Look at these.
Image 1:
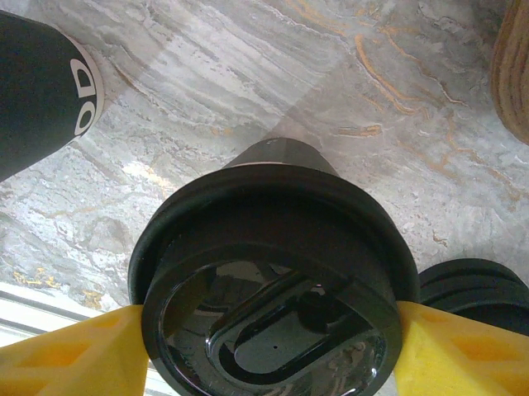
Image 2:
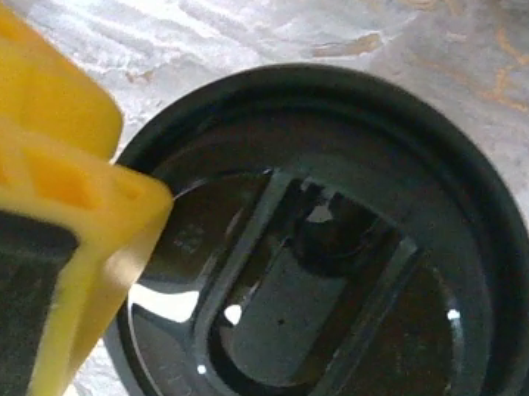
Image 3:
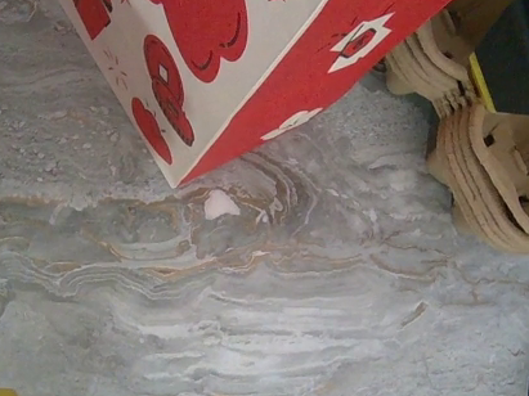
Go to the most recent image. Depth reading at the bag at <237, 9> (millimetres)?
159 mm

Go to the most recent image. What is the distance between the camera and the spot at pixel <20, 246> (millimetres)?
263 mm

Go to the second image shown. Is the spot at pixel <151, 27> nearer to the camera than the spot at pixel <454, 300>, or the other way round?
the spot at pixel <454, 300>

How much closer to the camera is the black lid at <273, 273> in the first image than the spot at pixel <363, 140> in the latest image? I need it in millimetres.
270 mm

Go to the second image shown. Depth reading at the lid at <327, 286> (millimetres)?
95 mm

